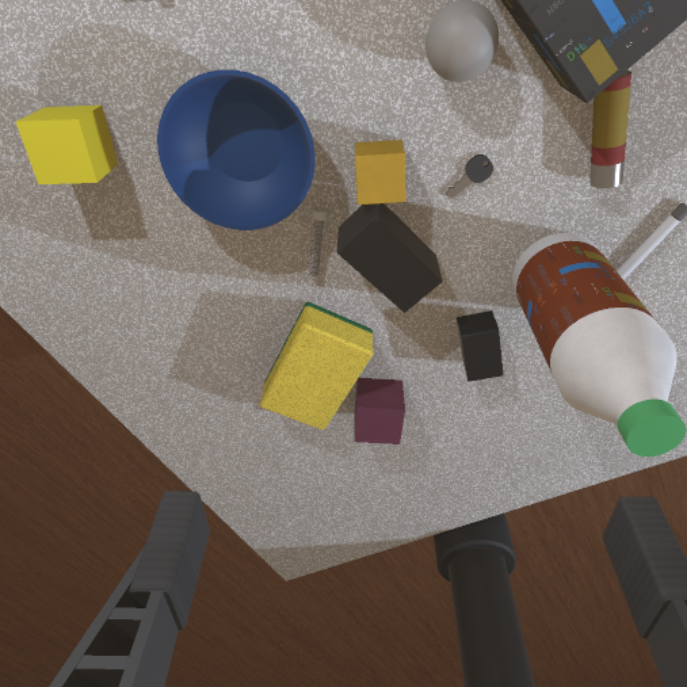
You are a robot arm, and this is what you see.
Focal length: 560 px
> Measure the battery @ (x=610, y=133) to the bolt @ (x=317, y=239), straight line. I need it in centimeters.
20.9
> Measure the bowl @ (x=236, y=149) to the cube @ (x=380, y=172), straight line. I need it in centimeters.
10.3
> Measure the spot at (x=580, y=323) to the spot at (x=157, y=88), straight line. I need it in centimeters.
31.0
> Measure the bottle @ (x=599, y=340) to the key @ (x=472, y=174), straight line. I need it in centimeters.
15.3
